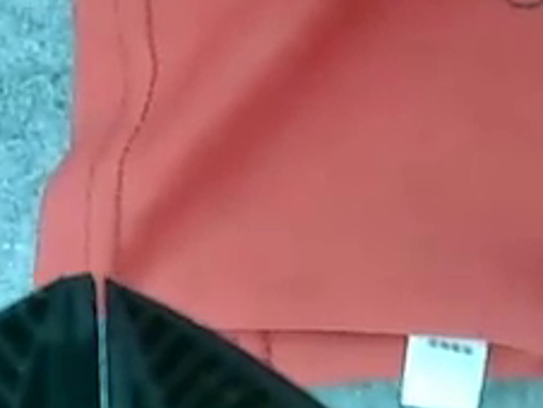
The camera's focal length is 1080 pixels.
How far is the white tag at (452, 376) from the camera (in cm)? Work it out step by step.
Actual size ≈ 1.7 cm
Edge pixels: (401, 368), (484, 381)
Size in pixels = √((484 - 401)² + (381 - 368)²) = 84 px
Depth = focal length · actual size / size in pixels = 1080 · 1.7 / 84 = 21.9 cm
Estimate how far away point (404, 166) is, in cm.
19.9
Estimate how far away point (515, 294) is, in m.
0.199
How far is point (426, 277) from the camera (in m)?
0.201
